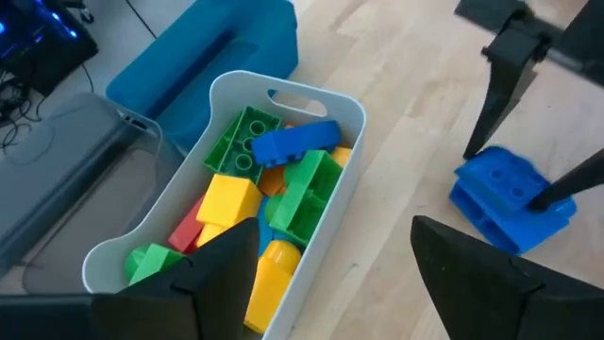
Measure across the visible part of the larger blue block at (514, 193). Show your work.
True size ≈ 5.7 cm
Edge pixels: (481, 232), (535, 170)
Size in pixels = √((535 - 481)² + (232 - 170)²) = 82 px
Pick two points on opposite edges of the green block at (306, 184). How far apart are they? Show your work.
True size ≈ 6.1 cm
Edge pixels: (283, 231), (323, 151)
Size in pixels = √((323 - 283)² + (231 - 151)²) = 89 px
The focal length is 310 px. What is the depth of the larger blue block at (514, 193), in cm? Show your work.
Distance = focal length · true size / size in pixels = 310 · 5.7 / 82 = 21.5 cm
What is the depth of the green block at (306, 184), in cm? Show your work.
Distance = focal length · true size / size in pixels = 310 · 6.1 / 89 = 21.2 cm
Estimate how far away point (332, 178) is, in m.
0.221
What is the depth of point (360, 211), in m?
0.265
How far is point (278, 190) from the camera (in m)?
0.252
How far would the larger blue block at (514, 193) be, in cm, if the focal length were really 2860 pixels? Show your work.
Distance = focal length · true size / size in pixels = 2860 · 5.7 / 82 = 198.8 cm
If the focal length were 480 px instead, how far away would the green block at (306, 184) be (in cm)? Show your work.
Distance = focal length · true size / size in pixels = 480 · 6.1 / 89 = 32.9 cm
